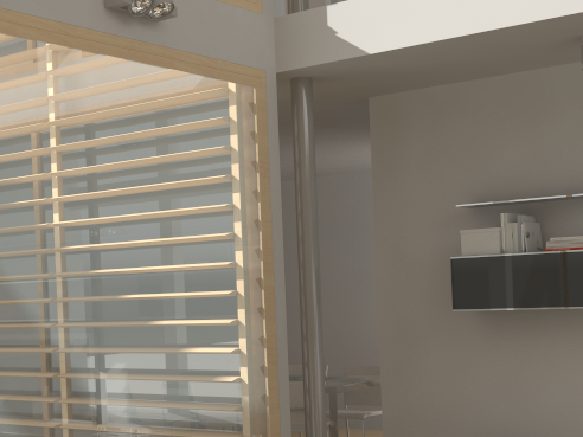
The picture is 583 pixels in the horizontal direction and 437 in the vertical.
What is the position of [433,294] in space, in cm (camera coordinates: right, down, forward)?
(86, 46, 648)

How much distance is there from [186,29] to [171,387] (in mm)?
1753

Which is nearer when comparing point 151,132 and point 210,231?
point 151,132

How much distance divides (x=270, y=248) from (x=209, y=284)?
1.89ft

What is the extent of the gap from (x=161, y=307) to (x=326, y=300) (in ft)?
21.5

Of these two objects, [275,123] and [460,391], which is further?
[460,391]

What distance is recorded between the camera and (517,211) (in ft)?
20.4

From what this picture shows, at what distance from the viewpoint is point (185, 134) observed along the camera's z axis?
16.8ft

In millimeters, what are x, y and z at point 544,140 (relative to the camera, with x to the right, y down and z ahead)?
(1415, -433, 6133)

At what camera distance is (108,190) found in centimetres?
465

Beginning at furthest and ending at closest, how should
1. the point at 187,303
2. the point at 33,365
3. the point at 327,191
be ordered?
1. the point at 327,191
2. the point at 187,303
3. the point at 33,365

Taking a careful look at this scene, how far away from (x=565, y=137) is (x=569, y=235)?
54 cm

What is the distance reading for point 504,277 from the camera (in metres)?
5.91

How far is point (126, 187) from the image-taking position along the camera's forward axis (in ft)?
15.6

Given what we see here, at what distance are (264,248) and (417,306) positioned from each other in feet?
4.42

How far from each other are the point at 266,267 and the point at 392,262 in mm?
1277

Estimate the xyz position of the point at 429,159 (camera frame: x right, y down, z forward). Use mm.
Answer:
(829, -353, 6524)

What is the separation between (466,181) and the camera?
6.38 metres

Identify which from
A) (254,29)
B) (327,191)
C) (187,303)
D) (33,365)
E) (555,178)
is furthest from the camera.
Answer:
(327,191)

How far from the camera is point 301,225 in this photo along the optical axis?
5930 millimetres

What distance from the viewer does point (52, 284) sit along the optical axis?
4.32 m

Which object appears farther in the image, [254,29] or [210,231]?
[254,29]

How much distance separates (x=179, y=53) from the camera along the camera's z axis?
5.14 meters
